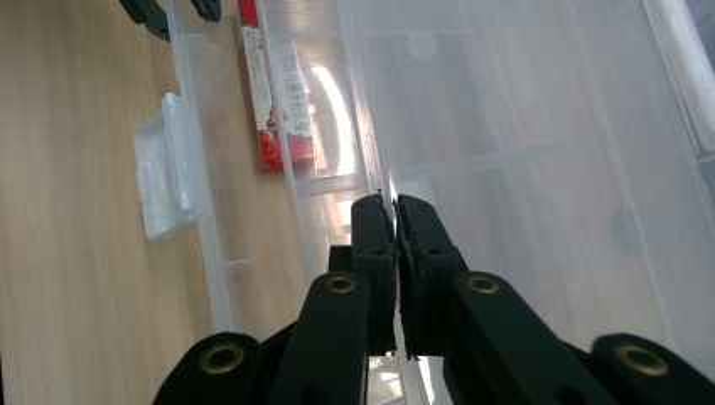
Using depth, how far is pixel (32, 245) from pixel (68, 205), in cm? 3.2
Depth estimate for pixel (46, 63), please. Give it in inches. 10.3
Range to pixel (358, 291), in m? 0.070
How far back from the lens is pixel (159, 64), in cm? 28.2
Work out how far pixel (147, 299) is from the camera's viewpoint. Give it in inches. 9.6
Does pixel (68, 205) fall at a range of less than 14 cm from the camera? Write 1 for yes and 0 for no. 0
